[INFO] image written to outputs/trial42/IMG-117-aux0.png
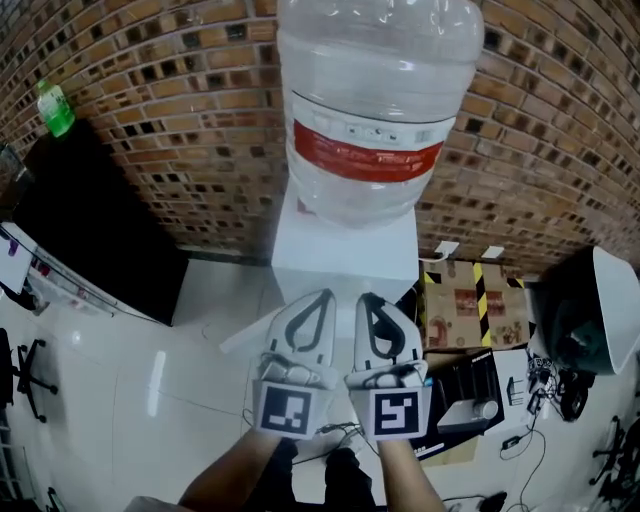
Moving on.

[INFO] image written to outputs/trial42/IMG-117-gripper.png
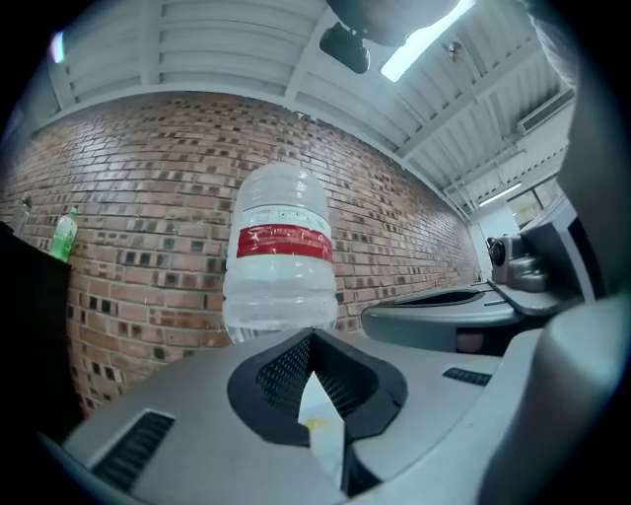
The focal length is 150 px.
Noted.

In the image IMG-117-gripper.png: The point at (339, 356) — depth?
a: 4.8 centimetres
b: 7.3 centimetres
b

